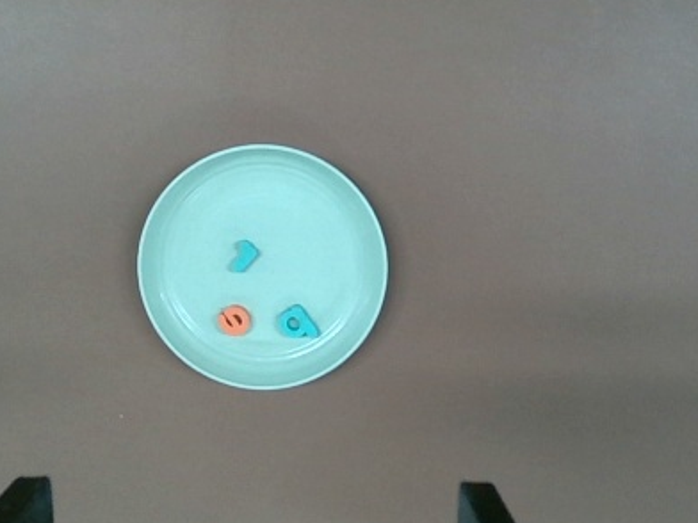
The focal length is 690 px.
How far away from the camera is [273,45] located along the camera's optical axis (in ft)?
1.770

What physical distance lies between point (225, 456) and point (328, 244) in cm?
21.0

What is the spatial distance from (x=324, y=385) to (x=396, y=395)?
2.43 inches

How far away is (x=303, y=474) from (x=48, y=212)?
313 millimetres

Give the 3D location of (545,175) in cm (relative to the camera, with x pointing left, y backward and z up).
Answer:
(-15.8, -56.6, 7.0)

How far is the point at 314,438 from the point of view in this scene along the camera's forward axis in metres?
0.601

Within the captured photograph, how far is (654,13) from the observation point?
546 millimetres

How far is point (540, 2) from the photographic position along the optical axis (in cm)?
54.1

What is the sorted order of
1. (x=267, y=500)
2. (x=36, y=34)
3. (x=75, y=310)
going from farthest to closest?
(x=267, y=500) → (x=75, y=310) → (x=36, y=34)

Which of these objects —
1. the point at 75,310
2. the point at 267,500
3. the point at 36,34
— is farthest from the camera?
the point at 267,500

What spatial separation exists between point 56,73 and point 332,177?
23.8cm

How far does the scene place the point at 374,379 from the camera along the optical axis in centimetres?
59.3

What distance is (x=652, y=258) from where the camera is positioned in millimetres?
582

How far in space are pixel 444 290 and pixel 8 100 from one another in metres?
0.390

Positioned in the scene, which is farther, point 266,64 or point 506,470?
point 506,470

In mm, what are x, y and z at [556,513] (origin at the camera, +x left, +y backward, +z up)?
(-181, -620, -222)

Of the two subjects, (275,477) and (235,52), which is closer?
(235,52)

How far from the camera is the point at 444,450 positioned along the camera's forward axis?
0.607 meters

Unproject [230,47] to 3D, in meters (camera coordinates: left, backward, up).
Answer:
(0.094, -0.539, 0.171)

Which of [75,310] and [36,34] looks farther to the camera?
[75,310]

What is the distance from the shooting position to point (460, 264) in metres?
0.577

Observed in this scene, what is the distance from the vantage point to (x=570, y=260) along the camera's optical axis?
22.83 inches

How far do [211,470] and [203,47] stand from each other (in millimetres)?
361
